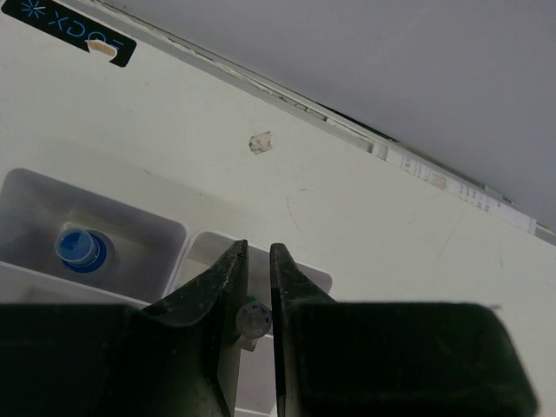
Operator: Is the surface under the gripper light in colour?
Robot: Yes, the surface is white or off-white.
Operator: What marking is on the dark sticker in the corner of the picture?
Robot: It has pale blue lettering and a star-like symbol on a dark background.
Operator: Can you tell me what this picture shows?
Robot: A dark gripper reaches over a white surface with pale compartments, one of which holds a round blue object, and there is a dark sticker in the upper left corner.
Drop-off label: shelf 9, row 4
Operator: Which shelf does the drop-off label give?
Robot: The label gives shelf 9.
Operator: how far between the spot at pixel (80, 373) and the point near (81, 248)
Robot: about 16.1 cm
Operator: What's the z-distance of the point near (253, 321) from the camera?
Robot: about 10.4 cm
